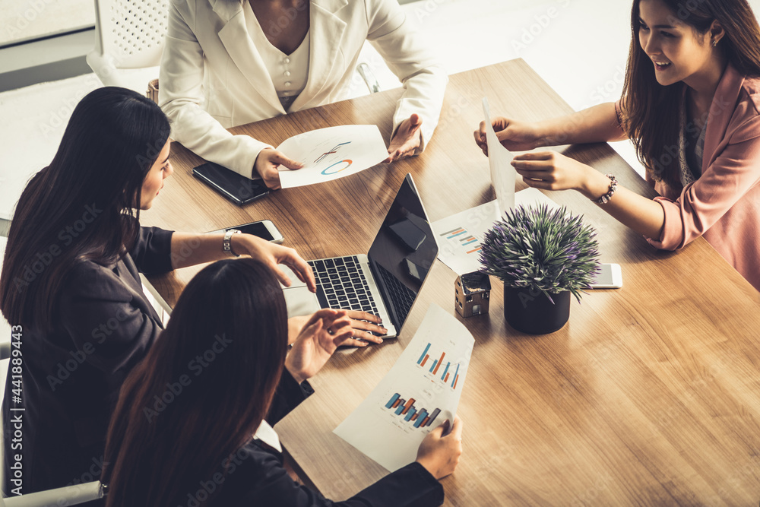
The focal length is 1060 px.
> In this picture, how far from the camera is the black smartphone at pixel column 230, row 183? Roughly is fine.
Approximately 2.1 m
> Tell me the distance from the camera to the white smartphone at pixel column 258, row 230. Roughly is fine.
Approximately 2.0 m
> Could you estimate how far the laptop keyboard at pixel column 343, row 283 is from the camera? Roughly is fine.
Approximately 1.9 m
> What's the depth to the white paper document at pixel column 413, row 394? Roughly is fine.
Approximately 1.7 m
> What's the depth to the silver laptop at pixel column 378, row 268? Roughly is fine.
Approximately 1.9 m
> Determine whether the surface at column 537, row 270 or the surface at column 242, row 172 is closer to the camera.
The surface at column 537, row 270
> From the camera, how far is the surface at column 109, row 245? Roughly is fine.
Approximately 1.8 m
